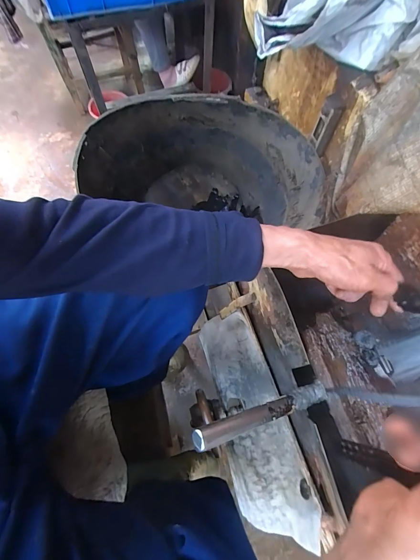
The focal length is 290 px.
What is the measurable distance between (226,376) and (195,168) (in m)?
0.475

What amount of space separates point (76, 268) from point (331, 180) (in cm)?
44.6

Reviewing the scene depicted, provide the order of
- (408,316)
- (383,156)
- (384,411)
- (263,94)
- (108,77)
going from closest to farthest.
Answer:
1. (384,411)
2. (383,156)
3. (408,316)
4. (263,94)
5. (108,77)

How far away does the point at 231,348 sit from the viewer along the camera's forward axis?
528 mm

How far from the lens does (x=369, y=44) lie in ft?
1.322

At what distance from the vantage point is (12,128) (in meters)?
1.873

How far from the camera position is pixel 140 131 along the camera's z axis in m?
0.604

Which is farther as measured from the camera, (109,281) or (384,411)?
(384,411)

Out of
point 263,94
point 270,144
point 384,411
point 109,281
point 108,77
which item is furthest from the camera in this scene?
point 108,77

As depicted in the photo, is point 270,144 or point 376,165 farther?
point 270,144

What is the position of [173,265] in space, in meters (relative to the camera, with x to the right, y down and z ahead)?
(-0.035, -0.014, 0.277)

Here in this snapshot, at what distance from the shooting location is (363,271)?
29.7cm

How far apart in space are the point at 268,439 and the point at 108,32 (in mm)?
2370

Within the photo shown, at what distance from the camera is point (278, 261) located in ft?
1.019

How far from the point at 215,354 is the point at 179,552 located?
12.15 inches

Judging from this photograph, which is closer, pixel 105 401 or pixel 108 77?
pixel 105 401

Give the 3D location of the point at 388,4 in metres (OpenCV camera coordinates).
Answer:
(0.231, -0.357, 0.379)

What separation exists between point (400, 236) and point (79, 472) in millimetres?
571

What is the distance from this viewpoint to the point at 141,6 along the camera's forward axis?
3.513 feet

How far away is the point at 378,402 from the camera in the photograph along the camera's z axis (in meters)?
0.335

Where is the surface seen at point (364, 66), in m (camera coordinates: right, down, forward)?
(0.223, -0.308, 0.422)

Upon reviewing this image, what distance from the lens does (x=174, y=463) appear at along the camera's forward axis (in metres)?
0.637

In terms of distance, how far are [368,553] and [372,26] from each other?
0.572 meters
